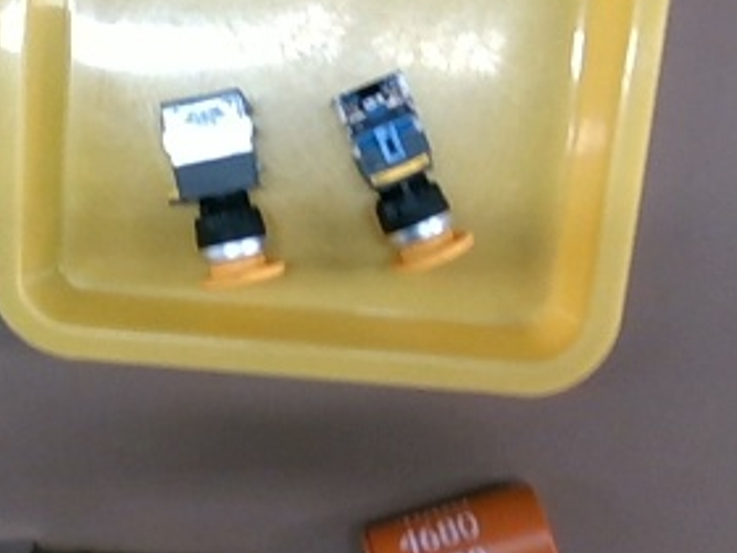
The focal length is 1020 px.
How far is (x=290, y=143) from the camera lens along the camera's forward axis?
17.38 inches

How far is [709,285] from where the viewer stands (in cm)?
46.6

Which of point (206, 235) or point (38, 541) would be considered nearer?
point (206, 235)

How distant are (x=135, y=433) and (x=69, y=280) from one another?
7.6cm

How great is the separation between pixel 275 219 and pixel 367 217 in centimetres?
4.0

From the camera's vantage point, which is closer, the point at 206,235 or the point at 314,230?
the point at 206,235

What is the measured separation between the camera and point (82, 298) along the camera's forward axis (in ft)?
1.431

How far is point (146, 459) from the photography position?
459 millimetres

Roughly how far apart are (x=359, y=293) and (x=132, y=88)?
0.131 m

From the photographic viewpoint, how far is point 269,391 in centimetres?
45.9

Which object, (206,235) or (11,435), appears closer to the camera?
(206,235)

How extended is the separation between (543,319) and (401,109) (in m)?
0.118

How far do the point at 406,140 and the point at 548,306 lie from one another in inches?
4.14

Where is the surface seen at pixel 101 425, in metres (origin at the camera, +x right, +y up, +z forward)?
(-0.122, -0.068, 0.455)

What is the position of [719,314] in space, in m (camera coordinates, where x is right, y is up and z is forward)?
(0.158, -0.018, 0.469)

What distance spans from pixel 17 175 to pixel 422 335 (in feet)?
0.600

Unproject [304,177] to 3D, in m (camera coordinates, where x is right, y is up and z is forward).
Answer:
(-0.029, 0.042, 0.444)

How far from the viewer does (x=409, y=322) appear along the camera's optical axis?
1.493 feet

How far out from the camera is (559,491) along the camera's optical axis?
0.476 meters

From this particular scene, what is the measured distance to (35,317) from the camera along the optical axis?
1.367 ft

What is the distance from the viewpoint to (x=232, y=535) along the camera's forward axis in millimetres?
467
